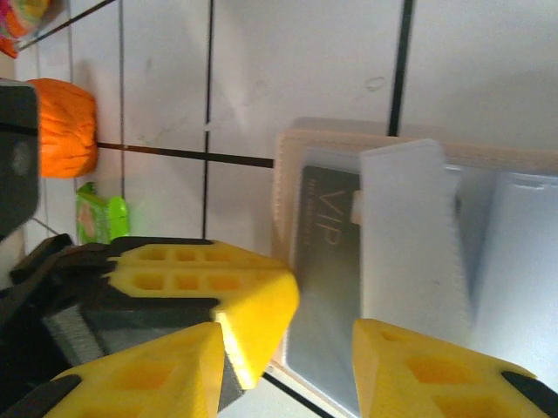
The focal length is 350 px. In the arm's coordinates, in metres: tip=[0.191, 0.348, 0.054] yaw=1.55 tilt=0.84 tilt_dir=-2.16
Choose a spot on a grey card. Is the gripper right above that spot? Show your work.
Grey card: at (328, 261)
Where the gripper would land: (352, 309)
Gap right in the image ≈ -0.008 m
Gap up in the image ≈ 0.016 m
Image right, in the arm's axes = (cos(yaw), sin(yaw)) = (cos(1.55), sin(1.55)) = (0.021, 1.000)
Image up, in the arm's axes = (-sin(yaw), cos(yaw)) = (-1.000, 0.021)
Move = gap right × image right + gap up × image up = -0.008 × (0.021, 1.000) + 0.016 × (-1.000, 0.021) = (-0.016, -0.008) m
New position = tip + move = (0.191, 0.348) + (-0.016, -0.008) = (0.175, 0.340) m
Length of the move = √((-0.016)² + (-0.008)²) = 0.018 m
Lined up (within 0.02 m)? 0.018 < 0.02, so yes
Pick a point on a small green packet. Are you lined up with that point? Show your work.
Small green packet: at (101, 218)
Where the gripper would land: (352, 309)
Gap right in the image ≈ -0.197 m
Gap up in the image ≈ 0.027 m
Image right, in the arm's axes = (cos(yaw), sin(yaw)) = (cos(1.55), sin(1.55)) = (0.021, 1.000)
Image up, in the arm's axes = (-sin(yaw), cos(yaw)) = (-1.000, 0.021)
Move = gap right × image right + gap up × image up = -0.197 × (0.021, 1.000) + 0.027 × (-1.000, 0.021) = (-0.031, -0.196) m
New position = tip + move = (0.191, 0.348) + (-0.031, -0.196) = (0.160, 0.152) m
Length of the move = √((-0.031)² + (-0.196)²) = 0.198 m
Lined up (within 0.02 m)? 0.198 ≥ 0.02, so no
